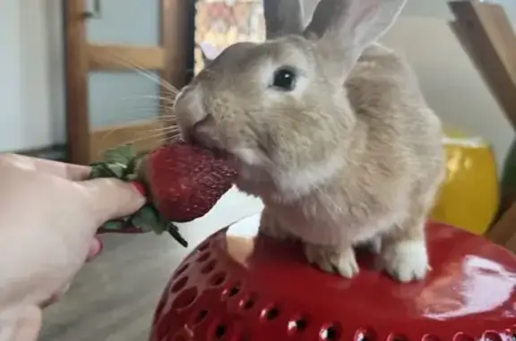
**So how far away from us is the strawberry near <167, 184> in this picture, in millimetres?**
449 millimetres.

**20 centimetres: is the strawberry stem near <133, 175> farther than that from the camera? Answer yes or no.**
Yes.

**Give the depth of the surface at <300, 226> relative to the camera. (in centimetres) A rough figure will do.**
48 centimetres.

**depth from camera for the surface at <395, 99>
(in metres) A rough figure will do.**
0.50 metres.

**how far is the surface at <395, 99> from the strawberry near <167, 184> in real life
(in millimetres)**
120 millimetres.

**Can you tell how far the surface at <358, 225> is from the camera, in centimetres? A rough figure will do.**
48 centimetres.

